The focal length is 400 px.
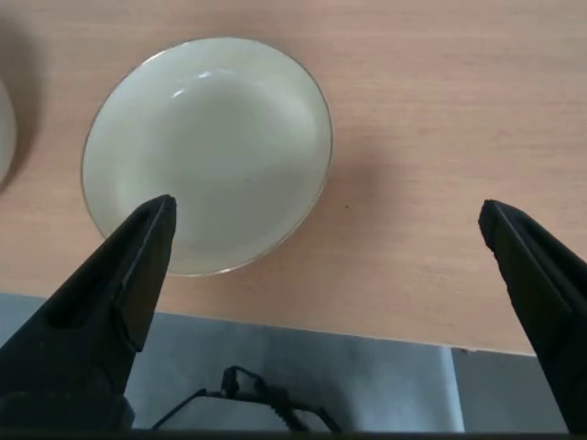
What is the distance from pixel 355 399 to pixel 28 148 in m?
0.854

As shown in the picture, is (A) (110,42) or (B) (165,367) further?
(B) (165,367)

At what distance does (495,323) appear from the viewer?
20.2 centimetres

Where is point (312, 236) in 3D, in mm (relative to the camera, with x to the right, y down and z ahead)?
(11, 9, 232)

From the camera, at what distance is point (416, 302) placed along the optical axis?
0.696 feet

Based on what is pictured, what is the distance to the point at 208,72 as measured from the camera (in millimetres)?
265

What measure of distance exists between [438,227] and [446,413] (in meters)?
0.820

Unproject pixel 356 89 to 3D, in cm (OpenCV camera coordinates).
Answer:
(3.9, -8.1, 24.9)

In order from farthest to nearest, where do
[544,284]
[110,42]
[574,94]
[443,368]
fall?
[443,368] > [110,42] > [574,94] > [544,284]

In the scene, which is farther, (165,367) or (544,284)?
(165,367)

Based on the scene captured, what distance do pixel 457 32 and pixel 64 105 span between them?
10.93 inches

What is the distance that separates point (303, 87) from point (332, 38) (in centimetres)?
4.9

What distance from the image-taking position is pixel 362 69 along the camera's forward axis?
252 mm

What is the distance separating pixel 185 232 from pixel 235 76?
0.351 feet

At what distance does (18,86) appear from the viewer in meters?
0.309

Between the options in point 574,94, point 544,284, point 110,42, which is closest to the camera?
point 544,284

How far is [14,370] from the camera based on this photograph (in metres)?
0.065

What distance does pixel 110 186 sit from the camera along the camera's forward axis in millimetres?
250

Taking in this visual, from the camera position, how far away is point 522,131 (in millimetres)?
224

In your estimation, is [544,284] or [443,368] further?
[443,368]

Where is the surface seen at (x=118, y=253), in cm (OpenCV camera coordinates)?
(-4.0, 0.8, 9.1)

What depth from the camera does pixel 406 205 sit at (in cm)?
22.6

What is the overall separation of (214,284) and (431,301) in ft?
0.401
